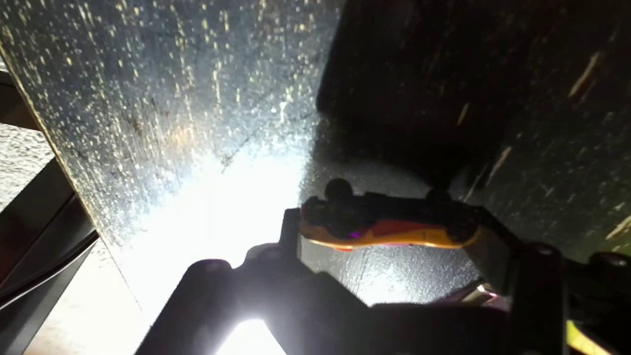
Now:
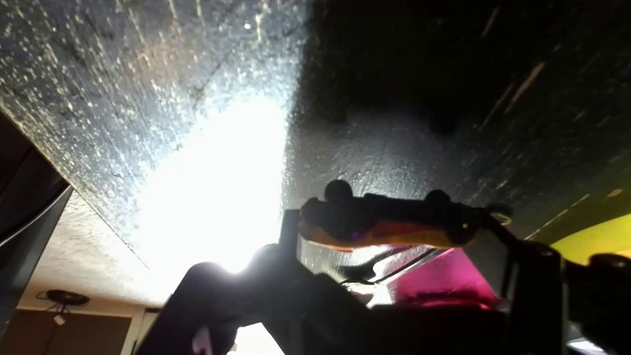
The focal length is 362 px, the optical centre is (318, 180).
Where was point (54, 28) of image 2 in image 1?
[125, 107]
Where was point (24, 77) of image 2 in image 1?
[90, 142]
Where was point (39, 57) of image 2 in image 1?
[107, 127]
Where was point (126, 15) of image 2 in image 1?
[182, 99]
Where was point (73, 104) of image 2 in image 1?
[123, 166]
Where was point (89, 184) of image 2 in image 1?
[118, 238]
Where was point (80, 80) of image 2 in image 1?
[134, 146]
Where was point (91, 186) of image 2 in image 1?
[119, 240]
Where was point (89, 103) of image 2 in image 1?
[137, 165]
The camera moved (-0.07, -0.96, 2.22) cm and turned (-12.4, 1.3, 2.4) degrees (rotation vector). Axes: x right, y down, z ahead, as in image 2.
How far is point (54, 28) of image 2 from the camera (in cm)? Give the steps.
Match in image 1: (125, 107)
Lens distortion: small
With the camera's turn undone = (125, 107) rotated by (12.4, -1.3, -2.4) degrees = (96, 28)
Parallax in x = 96 − 54 = 42 px
Pixels from centre = 96 − 318 = -222 px
Depth = (focal length × move right − pixels from centre × move ahead) / parallax = (362 × (-0.07) − (-222) × 2.22) / 42 = (-25.34 − (-492.84)) / 42 = 467.5 / 42 = 11.1 cm
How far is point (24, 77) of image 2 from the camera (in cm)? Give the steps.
Match in image 1: (90, 142)
Lens distortion: small
With the camera's turn undone = (90, 142) rotated by (12.4, -1.3, -2.4) degrees = (64, 69)
Parallax in x = 64 − 24 = 40 px
Pixels from centre = 64 − 318 = -254 px
Depth = (focal length × move right − pixels from centre × move ahead) / parallax = (362 × (-0.07) − (-254) × 2.22) / 40 = (-25.34 − (-563.88)) / 40 = 538.54 / 40 = 13.5 cm
